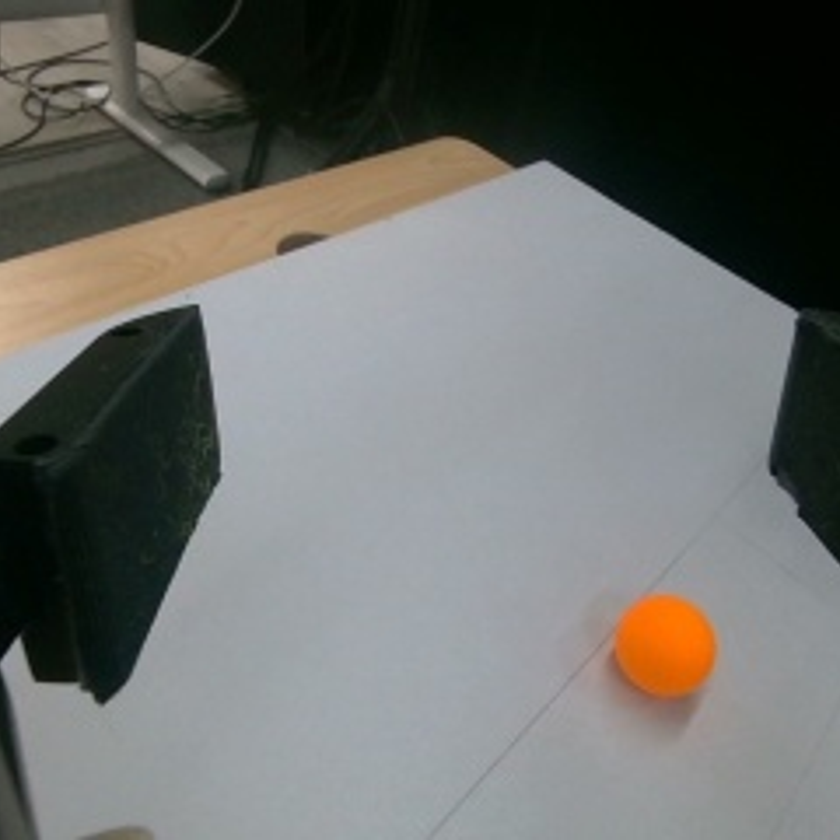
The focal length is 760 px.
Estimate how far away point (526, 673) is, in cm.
31.3
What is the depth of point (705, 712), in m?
0.318
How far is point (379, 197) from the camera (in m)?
0.613
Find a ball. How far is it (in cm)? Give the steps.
Pixel: (666, 645)
Endpoints: (613, 636), (716, 657)
Size in the image = sqrt((716 - 613)**2 + (657 - 636)**2) = 105 px
Physical size ~ 4.0 cm
Depth = focal length * physical size / size in the image = 760 * 4.0 / 105 = 29.0 cm
